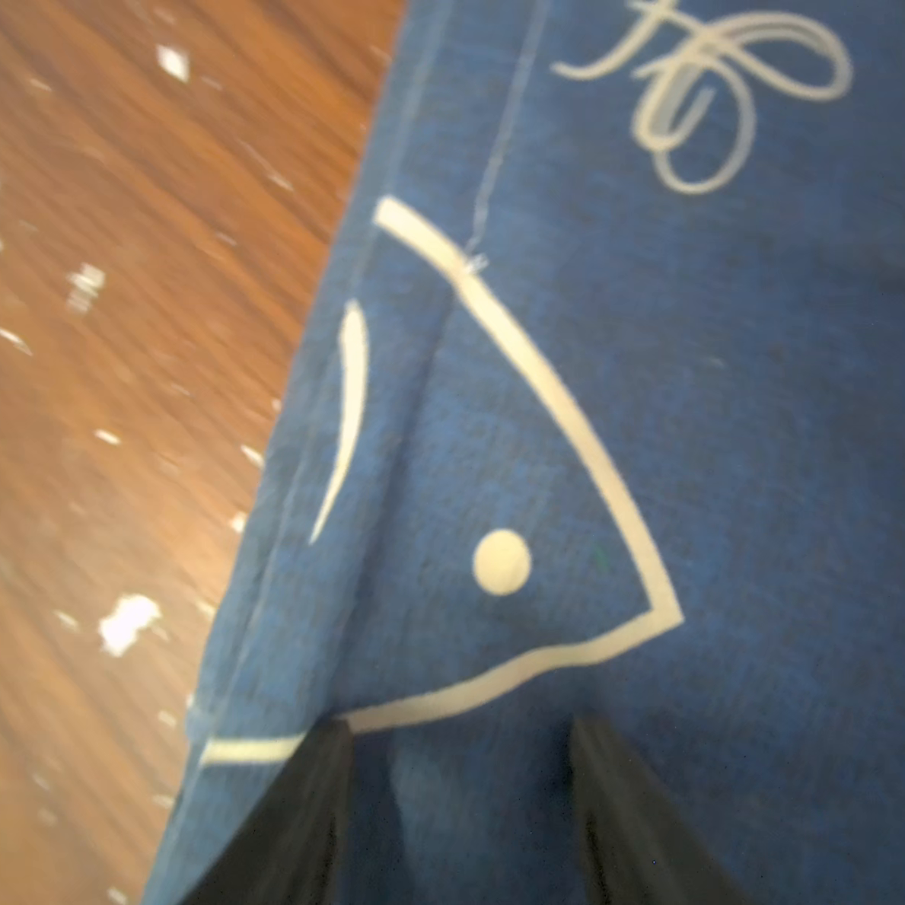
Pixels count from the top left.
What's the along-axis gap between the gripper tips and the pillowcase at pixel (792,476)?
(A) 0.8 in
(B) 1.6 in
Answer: A
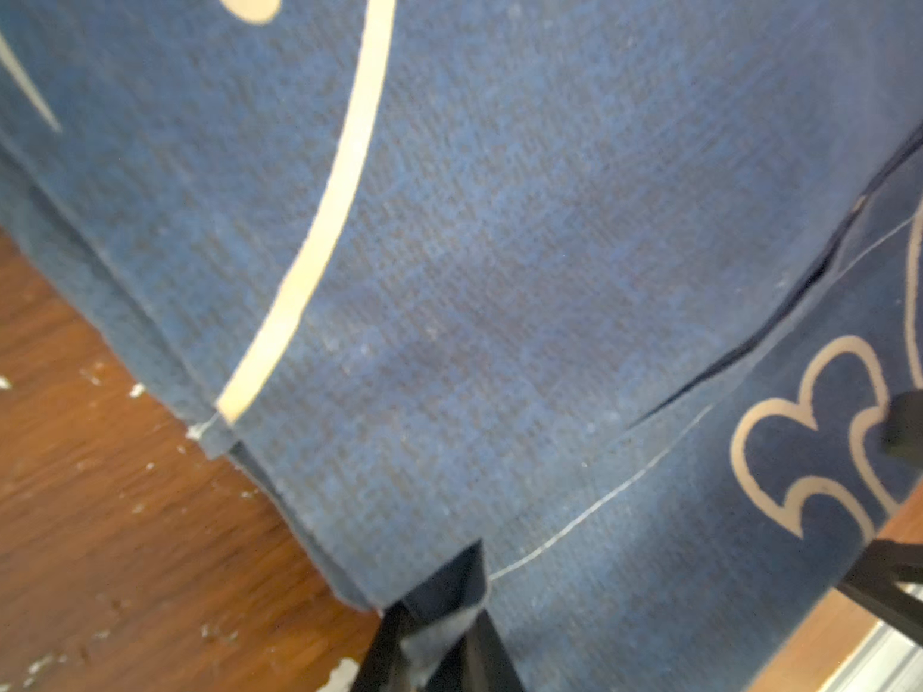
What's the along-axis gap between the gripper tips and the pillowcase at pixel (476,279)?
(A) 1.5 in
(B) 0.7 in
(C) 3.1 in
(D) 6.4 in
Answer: B
